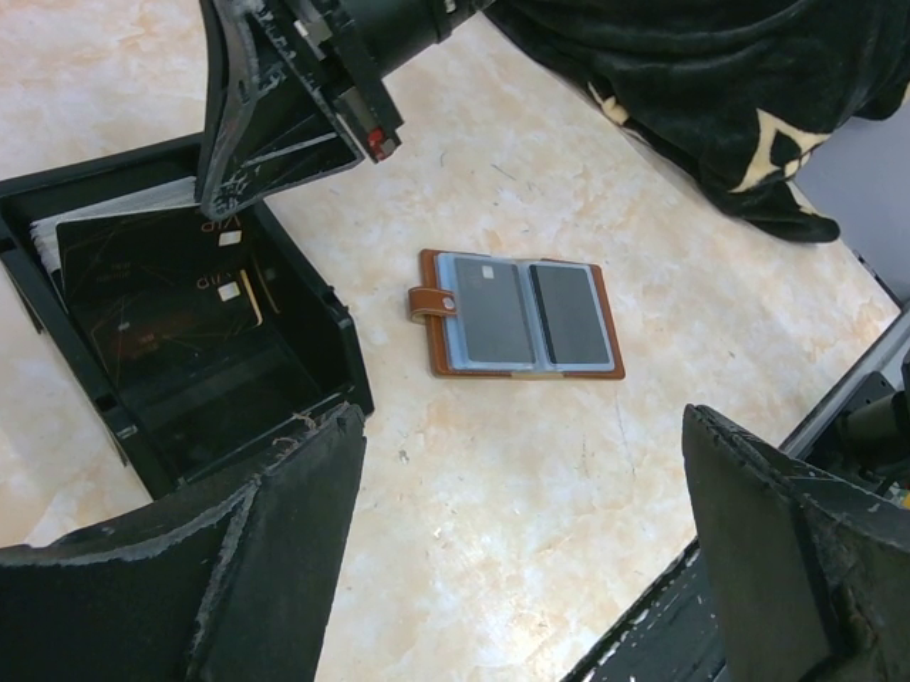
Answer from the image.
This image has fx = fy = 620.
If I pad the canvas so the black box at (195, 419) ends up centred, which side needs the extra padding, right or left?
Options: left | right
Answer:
left
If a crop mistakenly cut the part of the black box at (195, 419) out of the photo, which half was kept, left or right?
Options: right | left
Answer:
right
